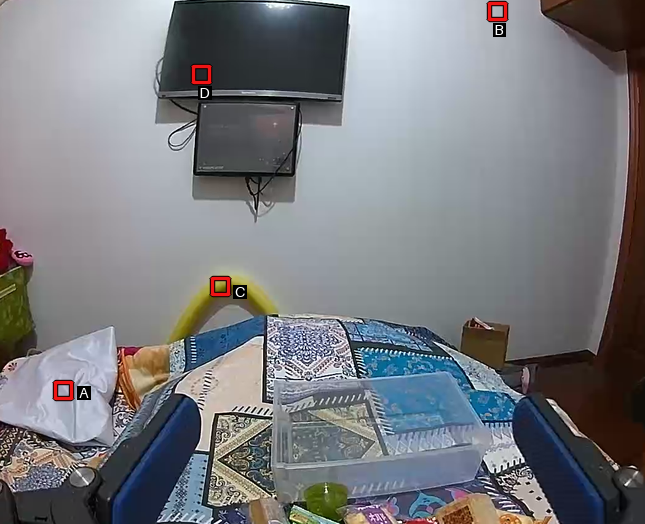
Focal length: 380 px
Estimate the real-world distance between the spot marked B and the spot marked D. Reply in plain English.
Around 1.4 m.
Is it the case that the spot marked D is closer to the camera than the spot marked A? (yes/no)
no
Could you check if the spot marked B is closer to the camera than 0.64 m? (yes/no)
no
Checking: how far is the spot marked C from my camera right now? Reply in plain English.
I'd say 1.5 m.
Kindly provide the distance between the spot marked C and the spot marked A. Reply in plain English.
I'd say 0.8 m.
